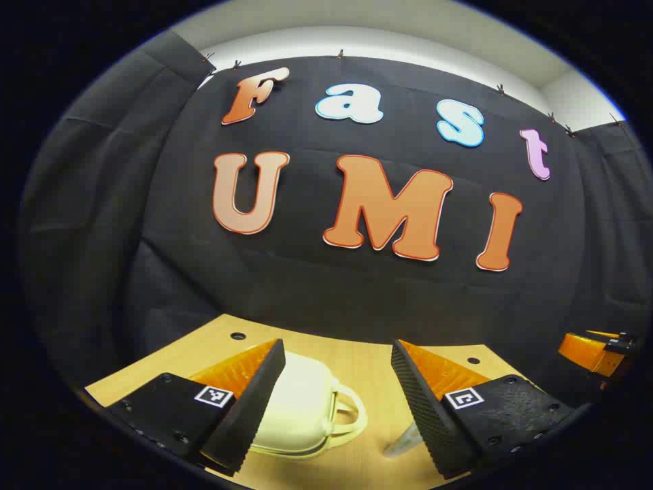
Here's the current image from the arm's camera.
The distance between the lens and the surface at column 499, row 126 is 18 inches.
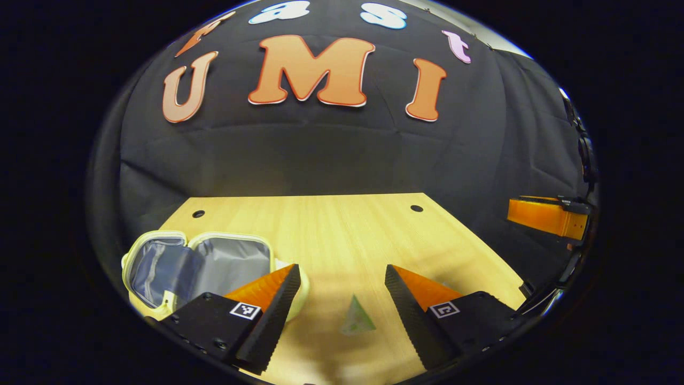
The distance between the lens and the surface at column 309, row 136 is 21 inches.
